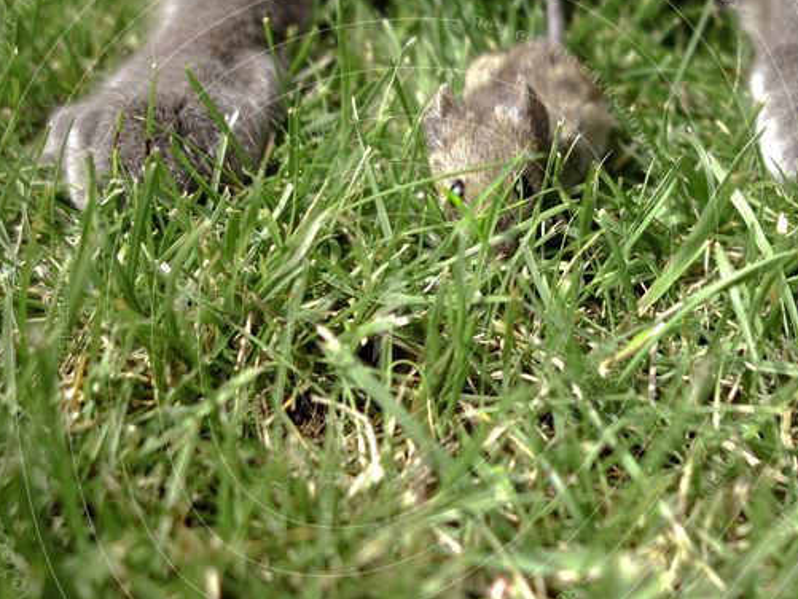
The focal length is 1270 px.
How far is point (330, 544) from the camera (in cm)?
17.3
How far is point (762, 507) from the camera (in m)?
0.17
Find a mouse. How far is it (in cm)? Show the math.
Location: (516, 120)
Edge pixels: (443, 203), (577, 59)
Apparent size = sqrt((577 - 443)^2 + (203 - 59)^2) = 197 px
True size: about 3.4 cm
Distance = focal length * true size / apparent size = 1270 * 3.4 / 197 = 21.9 cm
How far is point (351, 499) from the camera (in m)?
0.18
